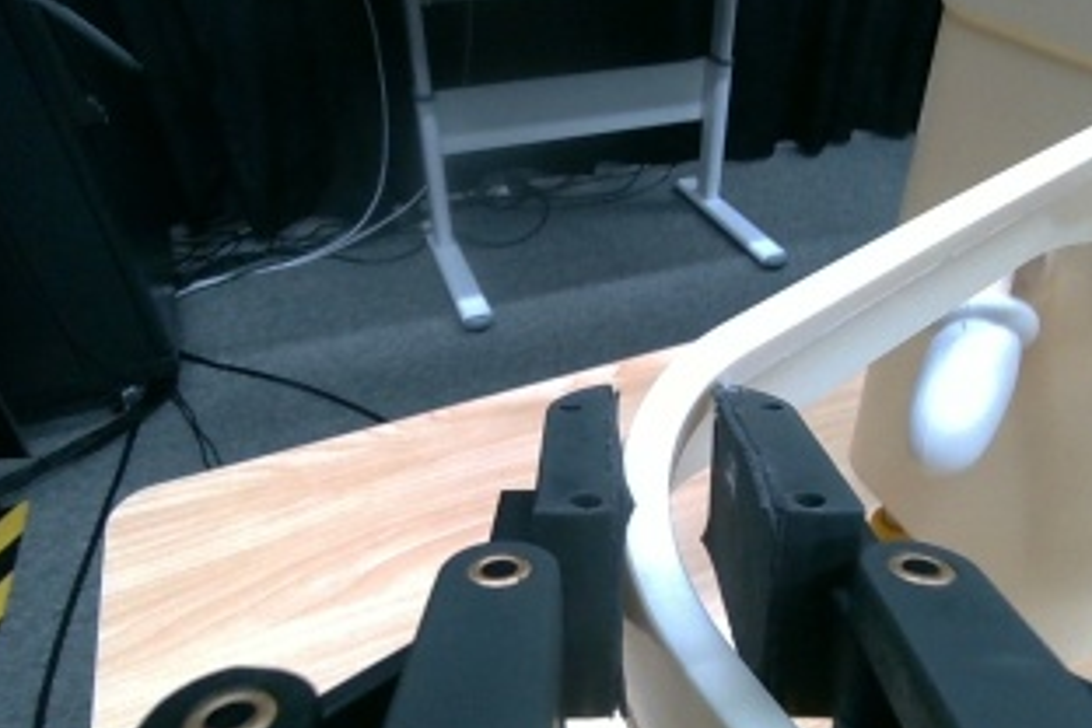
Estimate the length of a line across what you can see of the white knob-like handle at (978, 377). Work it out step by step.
Actual size ≈ 2.5 cm
Edges: (924, 357), (1012, 390)
Apparent size = √((1012 - 924)² + (390 - 357)²) = 94 px
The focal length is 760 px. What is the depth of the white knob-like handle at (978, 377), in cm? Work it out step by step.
Depth = focal length · actual size / apparent size = 760 · 2.5 / 94 = 20.2 cm
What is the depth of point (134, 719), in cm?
35.1
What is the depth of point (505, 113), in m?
1.781
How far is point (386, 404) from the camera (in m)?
1.462
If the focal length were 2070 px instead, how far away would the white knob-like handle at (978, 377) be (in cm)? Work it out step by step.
Depth = focal length · actual size / apparent size = 2070 · 2.5 / 94 = 55.1 cm
